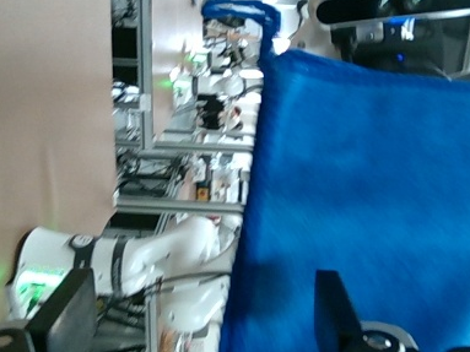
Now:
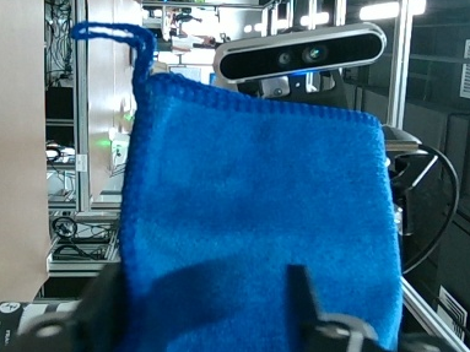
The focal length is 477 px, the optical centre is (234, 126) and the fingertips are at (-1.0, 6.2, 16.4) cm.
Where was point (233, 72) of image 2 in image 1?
[329, 18]
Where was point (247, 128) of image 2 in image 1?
[364, 102]
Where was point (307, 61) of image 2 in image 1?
[407, 8]
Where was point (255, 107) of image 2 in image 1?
[372, 80]
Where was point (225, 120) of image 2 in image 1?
[344, 95]
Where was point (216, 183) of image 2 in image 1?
[336, 157]
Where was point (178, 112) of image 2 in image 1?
[301, 87]
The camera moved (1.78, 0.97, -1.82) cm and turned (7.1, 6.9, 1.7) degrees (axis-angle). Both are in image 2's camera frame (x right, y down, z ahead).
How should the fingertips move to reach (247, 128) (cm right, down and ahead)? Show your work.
Same point in image 1: (364, 102)
Lens distortion: small
With the camera's turn undone = (364, 102) rotated by (-7.1, -6.9, -1.7) degrees = (304, 158)
Shift in x = 304 - 247 = 57 px
Pixels from centre = 304 - 234 = 70 px
Depth = (focal length · move right - pixels from centre · move ahead) / shift = (477 · 1.78 - 70 · (-1.82)) / 57 = (849.06 - (-127.4)) / 57 = 976.46 / 57 = 17.1 cm
Right of the camera = (x - centre x) · depth / focal length = (247 - 234) · 17.1 / 477 = 0.5 cm
Down from the camera = (y - centre y) · depth / focal length = (128 - 126) · 17.1 / 477 = 0.1 cm
Offset = (right, down, depth) - fingertips = (0.5, 0.1, 17.1) - (-1.0, 6.2, 16.4) = (1.5, -6.1, 0.7) cm
Would the fingertips close on that exact spot? no
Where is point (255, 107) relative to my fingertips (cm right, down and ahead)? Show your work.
Same point in image 1: (372, 80)
Lens distortion: small
With the camera's turn undone = (372, 80) rotated by (-7.1, -6.9, -1.7) degrees = (311, 137)
Shift in x = 311 - 255 = 56 px
Pixels from centre = 311 - 234 = 77 px
Depth = (focal length · move right - pixels from centre · move ahead) / shift = (477 · 1.78 - 77 · (-1.82)) / 56 = (849.06 - (-140.14)) / 56 = 989.2 / 56 = 17.7 cm
Right of the camera = (x - centre x) · depth / focal length = (255 - 234) · 17.7 / 477 = 0.8 cm
Down from the camera = (y - centre y) · depth / focal length = (107 - 126) · 17.7 / 477 = -0.7 cm
Offset = (right, down, depth) - fingertips = (0.8, -0.7, 17.7) - (-1.0, 6.2, 16.4) = (1.8, -6.9, 1.3) cm
Would the fingertips close on that exact spot? no
